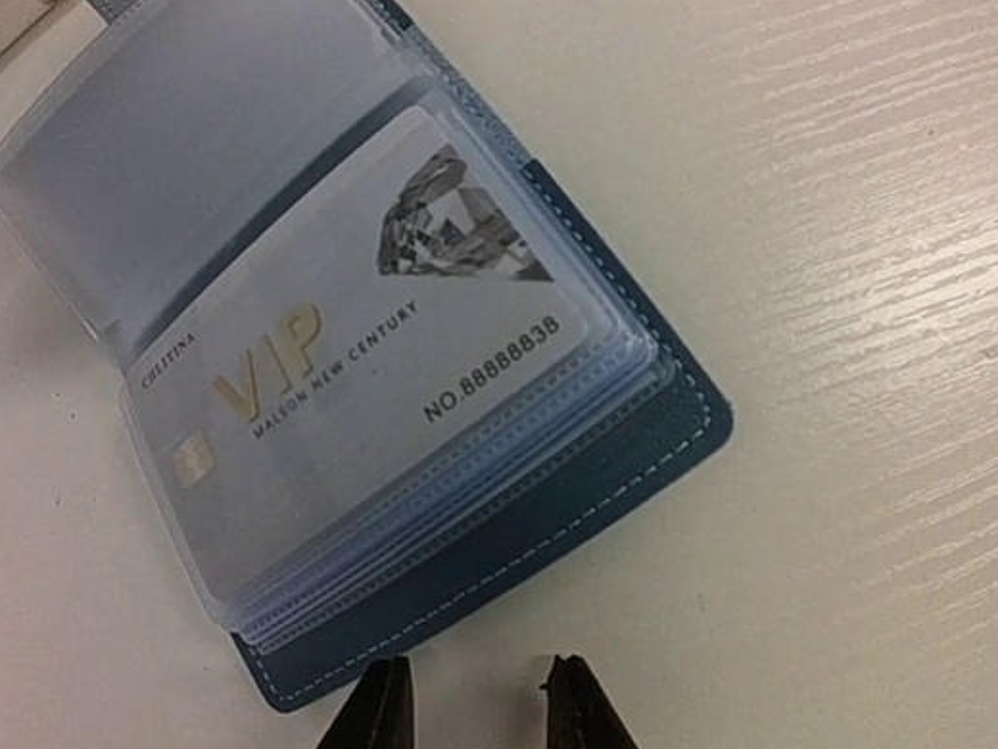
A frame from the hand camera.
Tool tip moves 4.6 cm along its heading. Still short of the card holder at (403, 381) afterwards?
Options: Yes | No
No
The card holder at (403, 381) is to the right of the end effector, true?
Options: No | Yes
No
In the wrist camera's image, what's the vertical gap between the card holder at (403, 381) and the gripper's pointing direction?
Options: 3.9 cm down | 3.9 cm up
3.9 cm up
